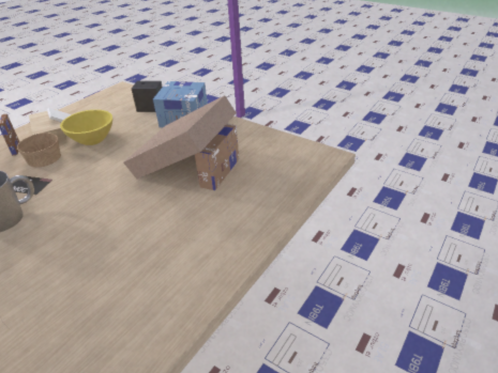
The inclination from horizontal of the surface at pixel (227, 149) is 90°.
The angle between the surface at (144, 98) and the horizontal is 90°.
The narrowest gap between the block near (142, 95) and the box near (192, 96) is 23 millimeters.
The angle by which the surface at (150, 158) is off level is 90°.
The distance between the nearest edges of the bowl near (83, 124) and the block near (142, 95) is 103 millimeters.
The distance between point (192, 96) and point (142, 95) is 172 millimeters.
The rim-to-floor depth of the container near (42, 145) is 41 millimeters.
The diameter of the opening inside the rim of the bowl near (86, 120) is 110 millimeters.
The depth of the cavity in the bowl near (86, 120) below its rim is 49 millimeters.
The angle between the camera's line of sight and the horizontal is 38°.
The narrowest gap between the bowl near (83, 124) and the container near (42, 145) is 17 millimeters.
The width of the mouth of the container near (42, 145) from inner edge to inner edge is 82 millimeters.
